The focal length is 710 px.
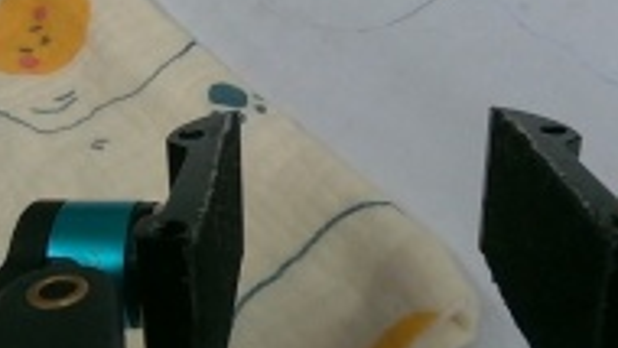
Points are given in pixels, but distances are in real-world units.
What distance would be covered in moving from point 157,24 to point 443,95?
8.1cm

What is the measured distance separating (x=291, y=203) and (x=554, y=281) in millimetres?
81

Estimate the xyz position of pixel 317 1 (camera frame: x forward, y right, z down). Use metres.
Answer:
(0.186, 0.002, -0.046)

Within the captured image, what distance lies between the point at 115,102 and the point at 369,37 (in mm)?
67

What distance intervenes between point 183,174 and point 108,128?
0.10 m

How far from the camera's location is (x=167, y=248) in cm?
7.0

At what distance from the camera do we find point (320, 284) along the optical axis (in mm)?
148

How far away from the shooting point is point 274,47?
0.594ft

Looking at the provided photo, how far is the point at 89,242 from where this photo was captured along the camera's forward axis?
7.6 cm

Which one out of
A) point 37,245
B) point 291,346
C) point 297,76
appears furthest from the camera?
point 297,76

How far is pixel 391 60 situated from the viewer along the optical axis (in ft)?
0.57

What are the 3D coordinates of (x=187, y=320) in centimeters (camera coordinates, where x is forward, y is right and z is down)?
(7.2, -1.2, 1.5)

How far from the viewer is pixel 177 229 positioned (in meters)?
0.07

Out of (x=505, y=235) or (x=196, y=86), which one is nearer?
(x=505, y=235)

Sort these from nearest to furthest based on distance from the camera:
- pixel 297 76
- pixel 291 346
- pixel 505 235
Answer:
pixel 505 235, pixel 291 346, pixel 297 76

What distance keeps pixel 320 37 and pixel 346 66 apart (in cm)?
1.2

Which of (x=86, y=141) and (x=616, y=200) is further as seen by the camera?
(x=86, y=141)

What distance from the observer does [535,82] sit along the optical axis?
0.534 ft

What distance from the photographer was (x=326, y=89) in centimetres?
17.2

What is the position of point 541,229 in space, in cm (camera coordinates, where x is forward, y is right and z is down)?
(8.6, 2.8, 0.7)

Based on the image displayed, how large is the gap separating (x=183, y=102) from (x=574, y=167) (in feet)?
0.37

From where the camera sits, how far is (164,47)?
7.38 inches

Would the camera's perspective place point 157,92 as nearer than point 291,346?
No
